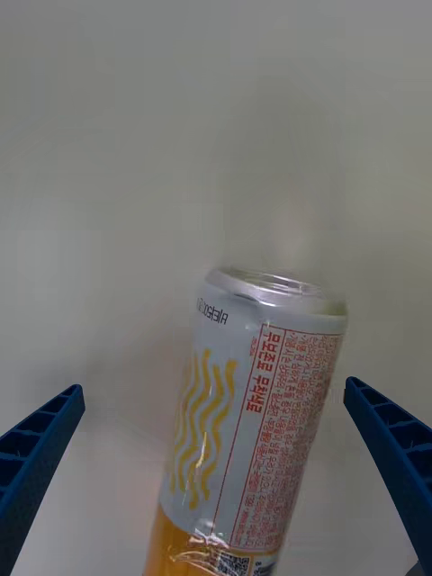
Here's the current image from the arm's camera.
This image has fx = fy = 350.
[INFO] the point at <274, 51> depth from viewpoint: 13 cm
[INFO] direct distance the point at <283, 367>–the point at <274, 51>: 12 cm
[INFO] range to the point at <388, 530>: 20 cm
